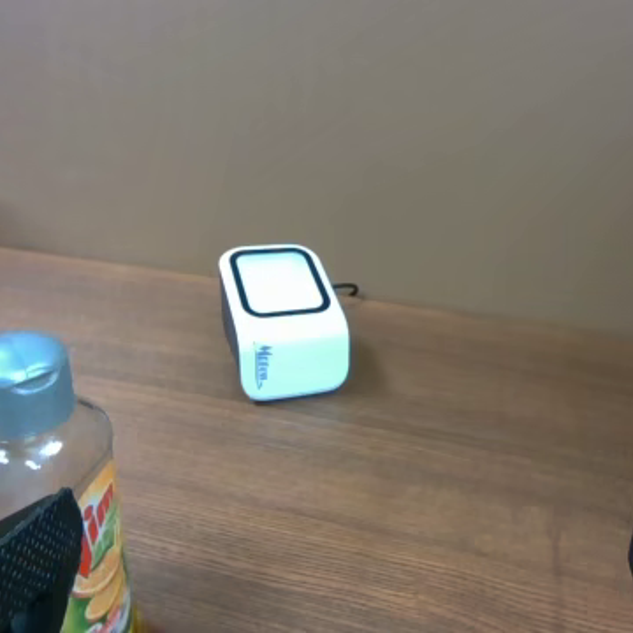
Q1. What's the fingertip-to-target distance if the target is the bottle at (x=36, y=451) (centimetres)? Round it. Reply in plain English.
A1. 14cm in a straight line.

